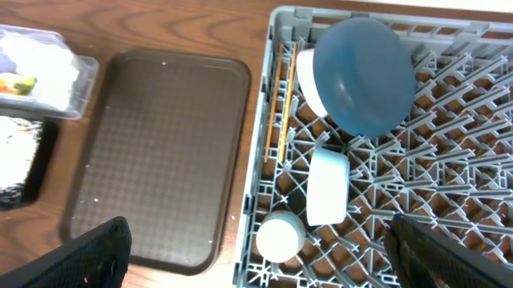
If I drew a straight line from the dark blue plate seen at (365, 76) to the white cup seen at (280, 238), how long would it be? -> Somewhere around 25.9 centimetres.
What's the biggest dimension of the light blue bowl seen at (328, 188)? -> About 10.6 centimetres.
Quick one: depth of the cream bowl seen at (309, 84)? -> 39.3 centimetres or so.
